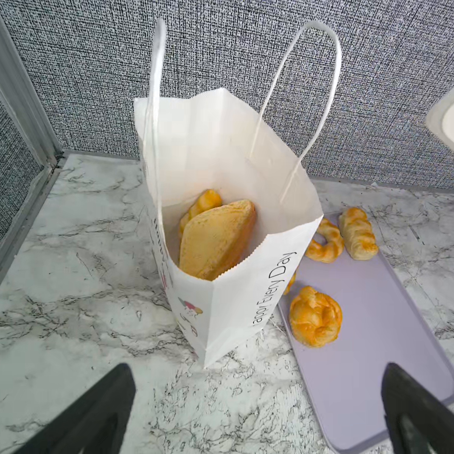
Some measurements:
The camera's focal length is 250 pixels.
Which way must you shift to be aligned with the golden croissant at column 205, row 201: left or right? left
What lateral correction lines the TCP up with the swirl bun at column 314, row 316? Report lengths in cm. 9.7 to the right
left or right to line up w/ the lavender tray at column 392, row 345? right
By how much should the gripper move forward to bring its tips level with the lavender tray at column 392, row 345? Report lengths in cm. Number only. 25.2
How far forward of the tool tip is the swirl bun at column 314, row 316, along the tool axis? Report lengths in cm. Number only. 23.8
